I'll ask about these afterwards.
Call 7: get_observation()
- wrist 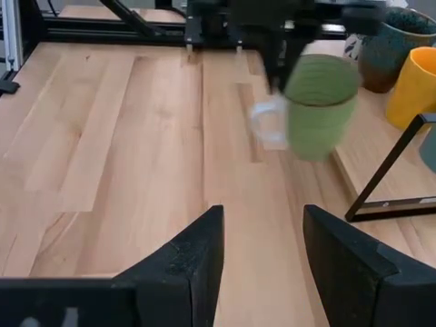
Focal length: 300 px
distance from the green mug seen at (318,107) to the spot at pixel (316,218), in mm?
Just about 219 mm.
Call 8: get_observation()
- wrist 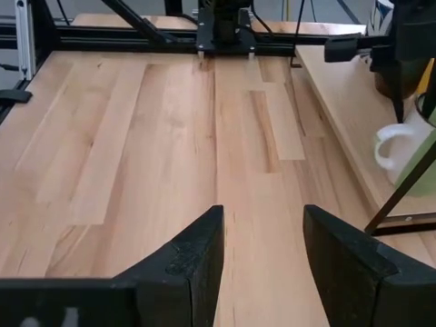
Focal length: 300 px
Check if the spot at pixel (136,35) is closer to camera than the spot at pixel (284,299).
no
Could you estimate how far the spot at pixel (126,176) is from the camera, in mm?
415 mm, roughly.
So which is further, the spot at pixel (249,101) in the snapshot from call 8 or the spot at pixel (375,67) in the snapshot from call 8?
The spot at pixel (249,101) in the snapshot from call 8 is further.
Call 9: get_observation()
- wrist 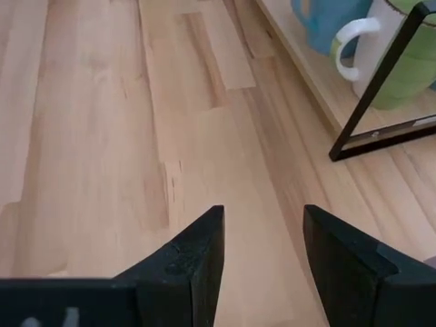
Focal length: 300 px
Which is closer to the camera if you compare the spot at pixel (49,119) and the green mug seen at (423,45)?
the green mug seen at (423,45)
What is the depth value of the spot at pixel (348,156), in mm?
Around 325 mm.
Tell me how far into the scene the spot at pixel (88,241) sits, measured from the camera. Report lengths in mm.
That's 281 mm.
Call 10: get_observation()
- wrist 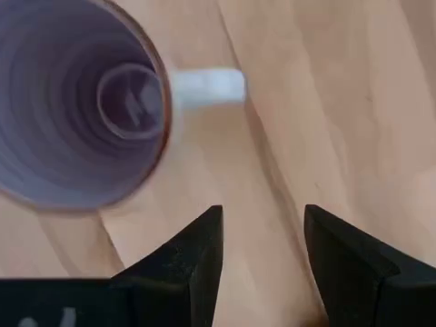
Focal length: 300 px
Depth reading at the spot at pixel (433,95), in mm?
203 mm.
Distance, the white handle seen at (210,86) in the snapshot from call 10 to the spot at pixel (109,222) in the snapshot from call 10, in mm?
Around 127 mm, point to point.
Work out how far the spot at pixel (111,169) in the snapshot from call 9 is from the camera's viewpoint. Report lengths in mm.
It's about 322 mm away.
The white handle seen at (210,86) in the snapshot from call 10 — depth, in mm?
I'd estimate 208 mm.
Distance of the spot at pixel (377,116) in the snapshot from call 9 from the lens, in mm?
Estimated at 300 mm.
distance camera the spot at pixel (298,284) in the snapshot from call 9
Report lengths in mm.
Depth: 257 mm.
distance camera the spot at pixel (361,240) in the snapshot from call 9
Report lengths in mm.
The depth is 73 mm.
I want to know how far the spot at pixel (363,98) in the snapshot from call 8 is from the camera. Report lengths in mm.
Maybe 479 mm.
